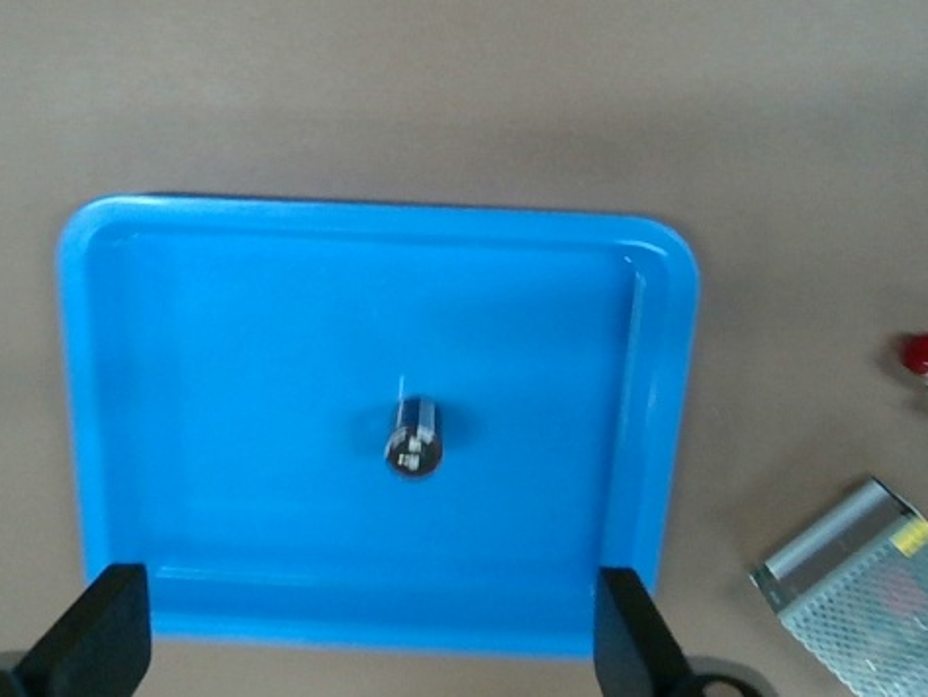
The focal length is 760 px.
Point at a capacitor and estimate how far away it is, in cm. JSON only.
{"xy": [414, 437], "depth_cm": 39.5}
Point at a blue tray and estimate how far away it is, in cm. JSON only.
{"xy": [181, 412], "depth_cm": 44.6}
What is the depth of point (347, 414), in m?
0.445
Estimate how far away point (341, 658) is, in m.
0.493
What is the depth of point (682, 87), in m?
0.396
